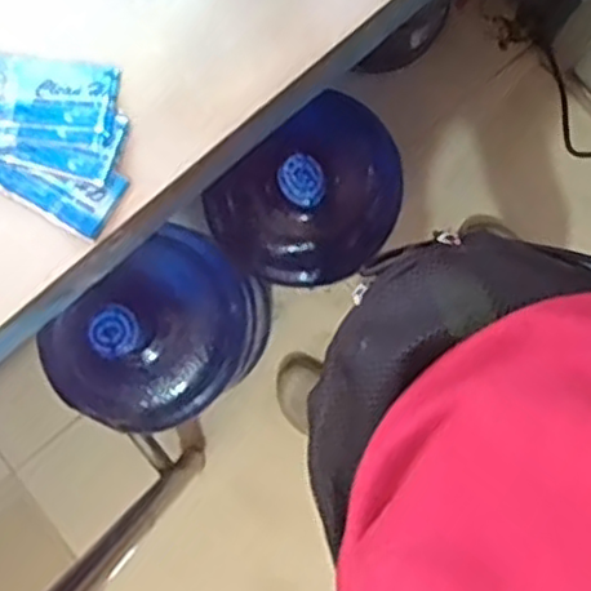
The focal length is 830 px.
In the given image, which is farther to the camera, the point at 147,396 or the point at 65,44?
the point at 147,396

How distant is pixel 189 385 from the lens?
1.060 meters

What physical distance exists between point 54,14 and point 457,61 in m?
0.968

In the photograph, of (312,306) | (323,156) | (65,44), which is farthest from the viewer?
(312,306)

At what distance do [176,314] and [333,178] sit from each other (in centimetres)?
25.1

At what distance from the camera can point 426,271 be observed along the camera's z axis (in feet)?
1.630

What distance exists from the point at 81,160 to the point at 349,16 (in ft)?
0.684

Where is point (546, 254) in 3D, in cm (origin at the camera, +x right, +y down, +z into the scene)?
(15.3, -2.5, 49.9)

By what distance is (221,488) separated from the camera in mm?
1436

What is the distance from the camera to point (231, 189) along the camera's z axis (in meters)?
1.006

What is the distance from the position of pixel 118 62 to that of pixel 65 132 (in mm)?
60

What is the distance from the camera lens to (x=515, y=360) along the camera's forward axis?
43.3 cm

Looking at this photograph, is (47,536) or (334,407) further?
(47,536)

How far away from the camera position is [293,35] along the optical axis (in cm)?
57.1

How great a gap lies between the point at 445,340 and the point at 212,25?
0.897 ft

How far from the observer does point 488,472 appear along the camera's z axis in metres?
0.388

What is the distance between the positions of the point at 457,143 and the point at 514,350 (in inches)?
39.32

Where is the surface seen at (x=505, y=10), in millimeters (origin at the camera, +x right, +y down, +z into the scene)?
(366, -495, 1365)

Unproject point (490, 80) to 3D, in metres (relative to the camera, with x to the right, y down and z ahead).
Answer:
(0.349, -0.381, 1.417)

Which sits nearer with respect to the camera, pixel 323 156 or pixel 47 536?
pixel 323 156

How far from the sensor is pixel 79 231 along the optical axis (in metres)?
0.570

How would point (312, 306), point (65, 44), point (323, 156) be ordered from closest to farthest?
point (65, 44) → point (323, 156) → point (312, 306)

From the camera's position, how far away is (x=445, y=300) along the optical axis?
0.497 m
